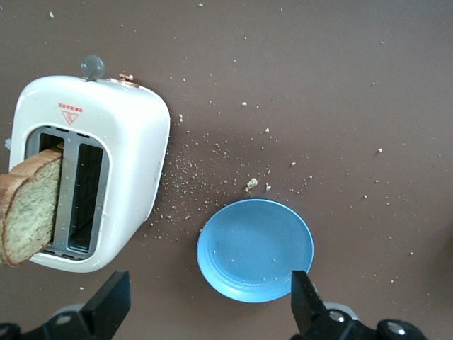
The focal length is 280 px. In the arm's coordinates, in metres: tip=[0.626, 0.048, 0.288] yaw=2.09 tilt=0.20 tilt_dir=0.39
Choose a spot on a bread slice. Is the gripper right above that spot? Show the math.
Bread slice: pixel (30, 187)
Where the gripper would land: (227, 160)
Gap right in the image ≈ -0.176 m
Gap up in the image ≈ 0.025 m, ignoring height (the point only appears below the landing spot because of the viewpoint)
Image right, in the arm's axes = (cos(yaw), sin(yaw)) = (cos(2.09), sin(2.09)) = (-0.496, 0.868)
Image up, in the arm's axes = (-sin(yaw), cos(yaw)) = (-0.868, -0.496)
Move = gap right · image right + gap up · image up = -0.176 · (-0.496, 0.868) + 0.025 · (-0.868, -0.496) = (0.066, -0.165) m
New position = tip + move = (0.626, 0.048) + (0.066, -0.165) = (0.692, -0.117) m
Length of the move = √(0.066² + (-0.165)²) = 0.178 m
Lined up (within 0.02 m)? 0.178 ≥ 0.02, so no
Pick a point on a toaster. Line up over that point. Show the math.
Toaster: pixel (110, 123)
Where the gripper would land: (227, 160)
Gap right in the image ≈ -0.109 m
Gap up in the image ≈ 0.078 m
Image right, in the arm's axes = (cos(yaw), sin(yaw)) = (cos(2.09), sin(2.09)) = (-0.496, 0.868)
Image up, in the arm's axes = (-sin(yaw), cos(yaw)) = (-0.868, -0.496)
Move = gap right · image right + gap up · image up = -0.109 · (-0.496, 0.868) + 0.078 · (-0.868, -0.496) = (-0.014, -0.133) m
New position = tip + move = (0.626, 0.048) + (-0.014, -0.133) = (0.612, -0.085) m
Length of the move = √((-0.014)² + (-0.133)²) = 0.134 m
Lined up to begin with (within 0.02 m)? 0.134 ≥ 0.02, so no
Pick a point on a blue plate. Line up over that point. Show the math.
Blue plate: pixel (255, 241)
Where the gripper would land: (227, 160)
Gap right in the image ≈ 0.047 m
Gap up in the image ≈ -0.143 m
Image right, in the arm's axes = (cos(yaw), sin(yaw)) = (cos(2.09), sin(2.09)) = (-0.496, 0.868)
Image up, in the arm's axes = (-sin(yaw), cos(yaw)) = (-0.868, -0.496)
Move = gap right · image right + gap up · image up = 0.047 · (-0.496, 0.868) + (-0.143) · (-0.868, -0.496) = (0.101, 0.112) m
New position = tip + move = (0.626, 0.048) + (0.101, 0.112) = (0.727, 0.160) m
Length of the move = √(0.101² + 0.112²) = 0.151 m
Lined up to begin with (within 0.02 m)? 0.151 ≥ 0.02, so no
